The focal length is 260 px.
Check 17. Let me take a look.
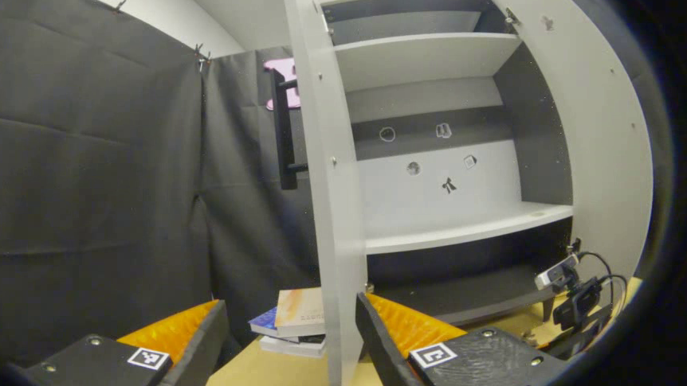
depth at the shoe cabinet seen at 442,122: 690 millimetres
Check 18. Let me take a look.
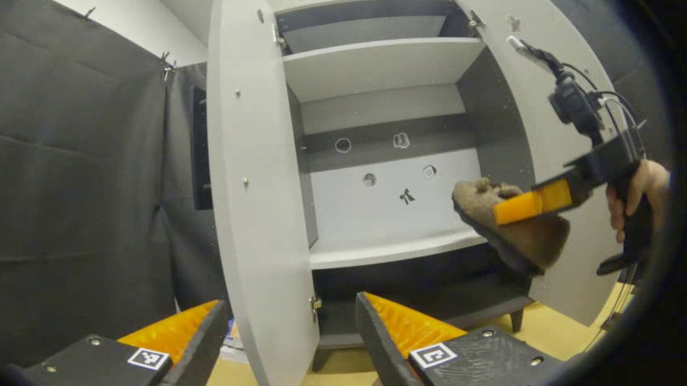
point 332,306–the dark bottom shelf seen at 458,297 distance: 335 millimetres
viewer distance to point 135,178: 778 millimetres
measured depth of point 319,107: 718 millimetres
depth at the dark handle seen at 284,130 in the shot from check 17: 255 millimetres
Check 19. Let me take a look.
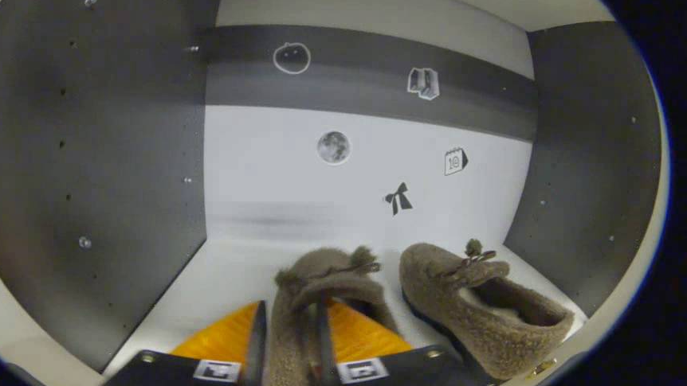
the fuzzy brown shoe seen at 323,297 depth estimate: 147 millimetres
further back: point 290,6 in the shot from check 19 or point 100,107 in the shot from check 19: point 290,6 in the shot from check 19
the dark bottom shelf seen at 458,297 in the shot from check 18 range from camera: 577 millimetres
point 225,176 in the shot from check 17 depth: 1030 millimetres
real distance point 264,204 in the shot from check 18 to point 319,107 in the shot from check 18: 540 millimetres
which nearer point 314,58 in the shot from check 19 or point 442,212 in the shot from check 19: point 314,58 in the shot from check 19
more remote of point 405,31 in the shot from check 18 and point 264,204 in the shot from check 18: point 405,31 in the shot from check 18
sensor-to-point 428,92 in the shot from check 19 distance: 303 millimetres
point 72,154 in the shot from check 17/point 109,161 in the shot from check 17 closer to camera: point 72,154 in the shot from check 17
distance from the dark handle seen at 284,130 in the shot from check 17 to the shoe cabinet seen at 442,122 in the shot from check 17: 586 millimetres
